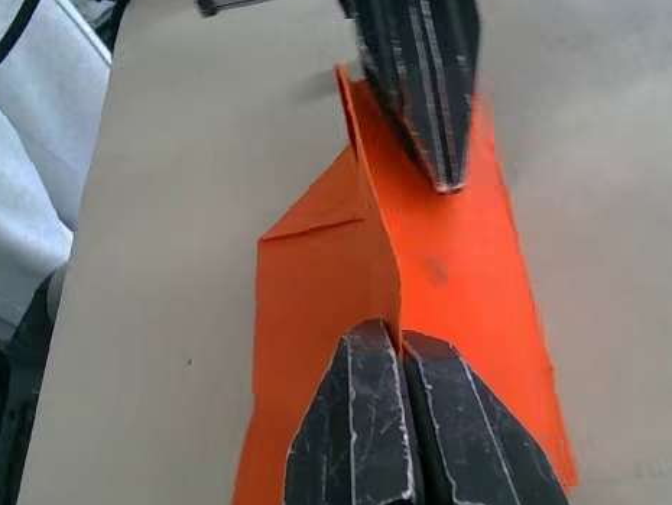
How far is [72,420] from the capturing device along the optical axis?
160 millimetres

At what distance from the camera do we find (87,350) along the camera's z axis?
17.3 centimetres

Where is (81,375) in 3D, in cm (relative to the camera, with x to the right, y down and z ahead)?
(-7.5, 3.7, 16.8)

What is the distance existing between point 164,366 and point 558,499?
12.4 centimetres

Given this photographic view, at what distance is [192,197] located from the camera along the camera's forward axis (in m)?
0.195

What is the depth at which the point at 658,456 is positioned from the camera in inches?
4.05

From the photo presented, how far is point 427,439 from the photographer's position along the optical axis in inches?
2.55

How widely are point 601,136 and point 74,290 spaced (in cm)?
16.9

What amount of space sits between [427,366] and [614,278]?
71 mm

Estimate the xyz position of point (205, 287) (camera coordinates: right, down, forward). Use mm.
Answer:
(-39, 11, 170)

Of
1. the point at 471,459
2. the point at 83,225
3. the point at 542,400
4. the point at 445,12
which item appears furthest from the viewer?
the point at 83,225

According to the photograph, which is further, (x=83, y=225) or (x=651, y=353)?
(x=83, y=225)

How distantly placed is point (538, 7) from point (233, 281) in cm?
13.1

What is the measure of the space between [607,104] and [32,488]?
187mm

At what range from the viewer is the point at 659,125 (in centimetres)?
14.3

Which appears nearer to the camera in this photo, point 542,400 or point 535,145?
point 542,400

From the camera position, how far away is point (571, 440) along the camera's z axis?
11.0cm

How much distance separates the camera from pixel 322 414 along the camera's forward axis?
0.069 metres

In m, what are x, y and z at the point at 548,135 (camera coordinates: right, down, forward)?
(0.058, -0.032, 0.153)

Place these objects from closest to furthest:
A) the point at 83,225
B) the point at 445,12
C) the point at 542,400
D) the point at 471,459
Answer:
the point at 471,459, the point at 542,400, the point at 445,12, the point at 83,225

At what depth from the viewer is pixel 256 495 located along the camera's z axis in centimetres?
12.6

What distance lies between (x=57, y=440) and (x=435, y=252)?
11.8 centimetres
